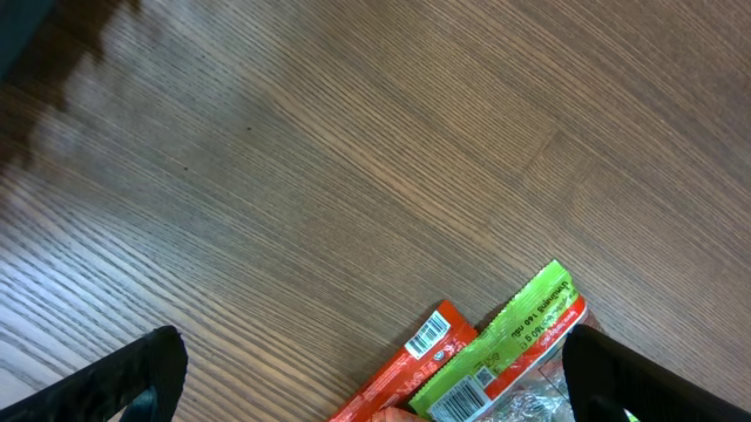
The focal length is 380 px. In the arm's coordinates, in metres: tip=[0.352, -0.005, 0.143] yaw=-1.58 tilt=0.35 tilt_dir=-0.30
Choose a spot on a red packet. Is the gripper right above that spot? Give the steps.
Red packet: at (447, 333)
Going straight down, the gripper lands at: (351, 234)
Error right in the image ≈ 0.066 m
Error up in the image ≈ -0.068 m
Image right, in the arm's axes = (cos(yaw), sin(yaw)) = (cos(-1.58), sin(-1.58)) = (-0.009, -1.000)
Image up, in the arm's axes = (-sin(yaw), cos(yaw)) = (1.000, -0.009)
Move = error right · image right + error up · image up = 0.066 · (-0.009, -1.000) + (-0.068) · (1.000, -0.009) = (-0.069, -0.065) m
Goal = tip + move = (0.352, -0.005) + (-0.069, -0.065) = (0.283, -0.070) m
Distance to move = √((-0.069)² + (-0.065)²) = 0.095 m
Lined up (within 0.02 m)? 0.095 ≥ 0.02, so no
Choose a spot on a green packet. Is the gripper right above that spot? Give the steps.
Green packet: at (460, 394)
Going straight down, the gripper lands at: (351, 234)
Error right in the image ≈ 0.074 m
Error up in the image ≈ -0.111 m
Image right, in the arm's axes = (cos(yaw), sin(yaw)) = (cos(-1.58), sin(-1.58)) = (-0.009, -1.000)
Image up, in the arm's axes = (-sin(yaw), cos(yaw)) = (1.000, -0.009)
Move = error right · image right + error up · image up = 0.074 · (-0.009, -1.000) + (-0.111) · (1.000, -0.009) = (-0.112, -0.073) m
Goal = tip + move = (0.352, -0.005) + (-0.112, -0.073) = (0.240, -0.078) m
Distance to move = √((-0.112)² + (-0.073)²) = 0.134 m
Lined up (within 0.02 m)? 0.134 ≥ 0.02, so no
